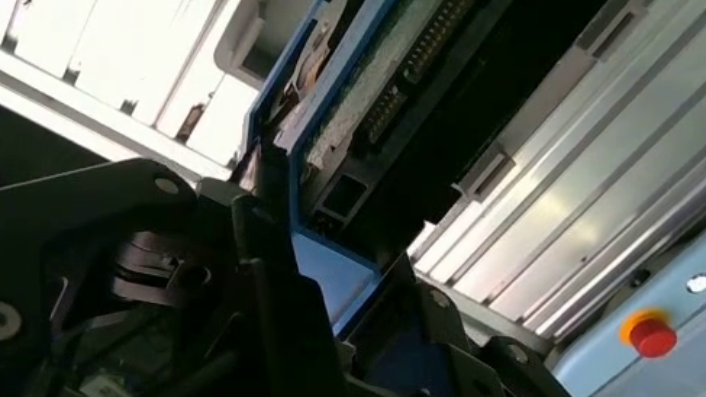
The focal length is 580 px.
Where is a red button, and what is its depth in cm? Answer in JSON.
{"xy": [651, 335], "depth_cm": 41.7}
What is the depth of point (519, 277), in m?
0.460
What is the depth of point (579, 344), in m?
0.453
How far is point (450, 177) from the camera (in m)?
0.125
